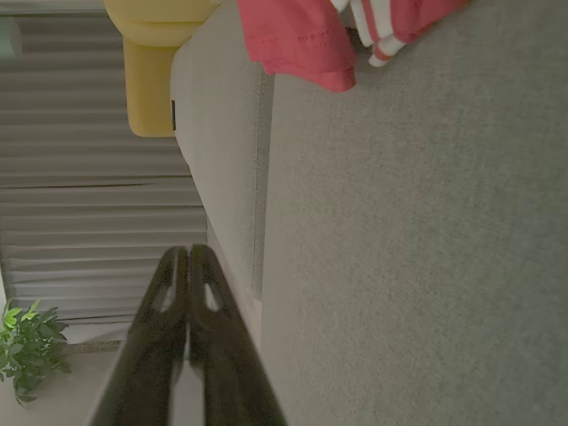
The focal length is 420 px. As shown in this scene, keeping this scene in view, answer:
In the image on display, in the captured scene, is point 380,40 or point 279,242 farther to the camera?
point 279,242

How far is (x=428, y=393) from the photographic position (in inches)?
7.42

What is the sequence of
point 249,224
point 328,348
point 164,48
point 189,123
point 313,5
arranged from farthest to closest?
point 164,48 > point 189,123 > point 249,224 > point 328,348 > point 313,5

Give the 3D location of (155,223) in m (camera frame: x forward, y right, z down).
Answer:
(3.955, -1.252, 0.105)

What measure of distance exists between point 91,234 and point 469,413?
4.10 meters

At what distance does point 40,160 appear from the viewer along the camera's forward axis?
345.9cm

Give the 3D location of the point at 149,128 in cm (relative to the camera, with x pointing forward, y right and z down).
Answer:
(286.5, -94.7, -61.0)

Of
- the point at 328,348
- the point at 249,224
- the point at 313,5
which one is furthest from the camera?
the point at 249,224

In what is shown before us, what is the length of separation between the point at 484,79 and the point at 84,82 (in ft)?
12.71

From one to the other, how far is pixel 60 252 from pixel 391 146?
13.760ft

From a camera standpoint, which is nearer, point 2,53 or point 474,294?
point 474,294

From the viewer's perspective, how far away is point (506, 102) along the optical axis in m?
0.15

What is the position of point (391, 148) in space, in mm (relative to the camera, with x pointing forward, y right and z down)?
(206, 47, -29)

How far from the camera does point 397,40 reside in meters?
0.18

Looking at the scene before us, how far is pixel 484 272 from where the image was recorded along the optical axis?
0.16 m

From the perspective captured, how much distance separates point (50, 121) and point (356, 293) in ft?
12.80

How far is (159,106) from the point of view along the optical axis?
280.6cm

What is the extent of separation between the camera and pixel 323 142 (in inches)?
10.75

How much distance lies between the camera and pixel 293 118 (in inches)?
13.04

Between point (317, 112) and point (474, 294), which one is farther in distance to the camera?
point (317, 112)

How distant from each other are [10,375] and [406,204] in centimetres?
383.2

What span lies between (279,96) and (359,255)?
0.19 metres

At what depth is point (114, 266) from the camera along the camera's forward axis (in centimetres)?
394.0
